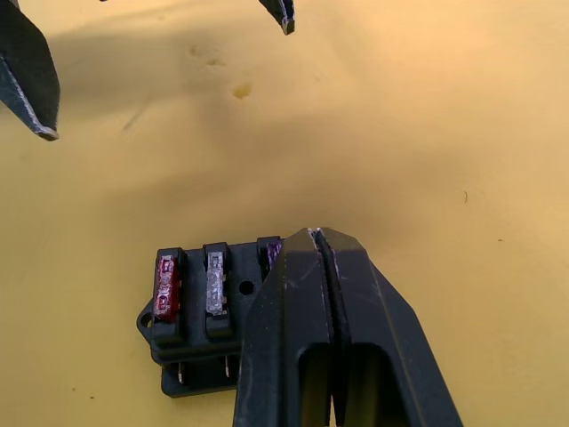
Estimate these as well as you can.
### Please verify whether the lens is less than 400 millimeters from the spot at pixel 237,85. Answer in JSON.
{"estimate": true}

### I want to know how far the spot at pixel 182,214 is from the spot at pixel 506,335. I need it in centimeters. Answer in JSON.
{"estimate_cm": 13.1}

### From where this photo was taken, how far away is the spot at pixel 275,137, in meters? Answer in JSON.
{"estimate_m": 0.173}

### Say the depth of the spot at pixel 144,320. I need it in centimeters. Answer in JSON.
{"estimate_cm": 12.2}

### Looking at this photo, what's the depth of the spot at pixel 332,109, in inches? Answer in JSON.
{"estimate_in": 7.1}

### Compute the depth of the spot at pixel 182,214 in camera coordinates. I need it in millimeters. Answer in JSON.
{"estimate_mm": 151}

